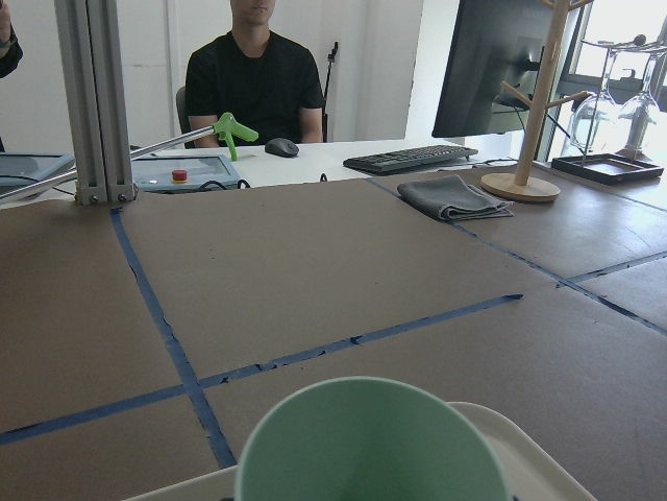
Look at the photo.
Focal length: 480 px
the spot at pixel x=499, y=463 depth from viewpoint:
15.8cm
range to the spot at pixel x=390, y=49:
242.4cm
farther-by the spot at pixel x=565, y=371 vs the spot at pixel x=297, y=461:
19.0cm
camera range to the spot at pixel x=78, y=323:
38.0cm
